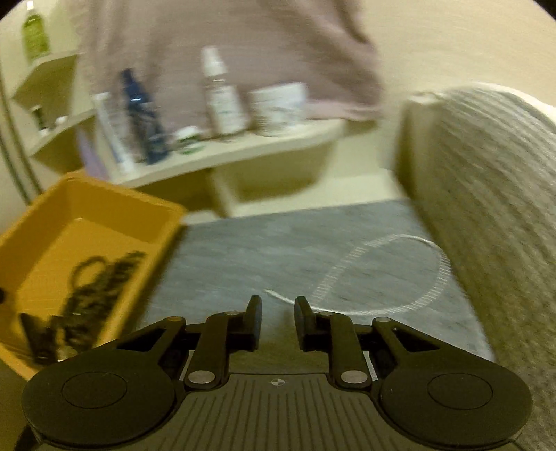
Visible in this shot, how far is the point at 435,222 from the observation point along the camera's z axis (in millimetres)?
233

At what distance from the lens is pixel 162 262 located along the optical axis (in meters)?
0.311

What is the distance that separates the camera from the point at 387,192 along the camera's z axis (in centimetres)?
33.9

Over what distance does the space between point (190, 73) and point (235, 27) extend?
0.091m

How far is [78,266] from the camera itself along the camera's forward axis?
27.3 cm

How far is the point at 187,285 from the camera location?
0.268 metres

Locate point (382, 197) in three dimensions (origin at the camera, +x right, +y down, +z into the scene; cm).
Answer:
(14.4, -5.6, 33.0)

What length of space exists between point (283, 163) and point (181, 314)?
10.52 inches

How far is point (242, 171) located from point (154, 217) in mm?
155

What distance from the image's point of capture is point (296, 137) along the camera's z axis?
0.275 m

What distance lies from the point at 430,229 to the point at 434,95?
200 millimetres

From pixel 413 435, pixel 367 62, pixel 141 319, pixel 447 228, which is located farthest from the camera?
pixel 367 62

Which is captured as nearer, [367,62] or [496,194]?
[496,194]

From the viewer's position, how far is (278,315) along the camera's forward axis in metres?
0.215

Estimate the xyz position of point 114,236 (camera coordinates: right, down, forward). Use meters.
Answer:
(-0.238, -0.004, 0.328)

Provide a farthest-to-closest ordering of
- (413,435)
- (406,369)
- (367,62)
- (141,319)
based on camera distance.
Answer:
(367,62) → (141,319) → (406,369) → (413,435)

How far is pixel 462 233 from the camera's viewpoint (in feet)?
0.608

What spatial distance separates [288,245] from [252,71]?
23.6cm

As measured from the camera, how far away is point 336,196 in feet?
1.166

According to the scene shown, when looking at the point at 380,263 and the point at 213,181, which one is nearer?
the point at 380,263

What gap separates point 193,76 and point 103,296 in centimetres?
30.9

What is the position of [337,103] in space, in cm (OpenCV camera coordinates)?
(8.3, -18.3, 31.0)

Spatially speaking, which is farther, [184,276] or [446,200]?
[184,276]
